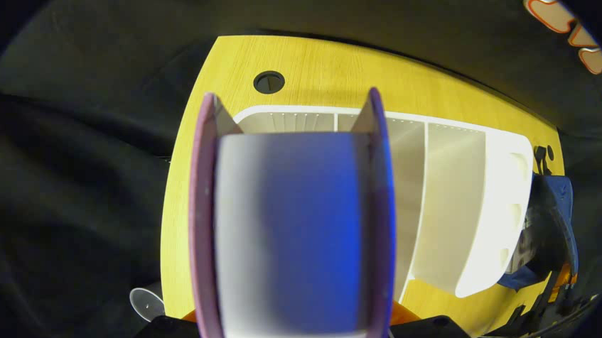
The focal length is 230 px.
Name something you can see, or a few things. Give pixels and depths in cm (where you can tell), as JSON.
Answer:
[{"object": "white bookshelf", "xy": [450, 204], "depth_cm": 24.0}, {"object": "book", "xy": [291, 239]}, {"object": "blue schoolbag", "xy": [556, 224]}, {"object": "yellow table", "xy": [343, 73], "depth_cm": 40.2}]

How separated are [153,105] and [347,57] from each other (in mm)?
468

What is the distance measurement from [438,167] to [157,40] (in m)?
0.532

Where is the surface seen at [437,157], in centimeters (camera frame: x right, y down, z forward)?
(18.5, -2.0, 26.9)

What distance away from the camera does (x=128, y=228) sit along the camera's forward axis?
562 millimetres

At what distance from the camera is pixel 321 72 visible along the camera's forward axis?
402mm

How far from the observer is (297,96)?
0.392 metres

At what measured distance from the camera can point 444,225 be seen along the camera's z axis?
0.247 metres

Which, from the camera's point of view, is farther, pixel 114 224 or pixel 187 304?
pixel 114 224

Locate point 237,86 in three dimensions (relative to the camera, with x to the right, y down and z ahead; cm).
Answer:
(-12.0, -17.9, 39.4)

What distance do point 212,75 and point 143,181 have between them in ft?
1.489

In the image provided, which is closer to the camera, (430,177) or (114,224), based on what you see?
(430,177)

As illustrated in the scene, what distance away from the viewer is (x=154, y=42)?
0.301 meters

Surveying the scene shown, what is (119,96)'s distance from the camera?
0.353 meters

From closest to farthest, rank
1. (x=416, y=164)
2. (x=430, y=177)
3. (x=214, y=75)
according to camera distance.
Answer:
(x=416, y=164), (x=430, y=177), (x=214, y=75)

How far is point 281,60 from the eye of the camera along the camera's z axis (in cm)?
40.7

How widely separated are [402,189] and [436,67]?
1.334 feet

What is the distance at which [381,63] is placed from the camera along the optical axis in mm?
408
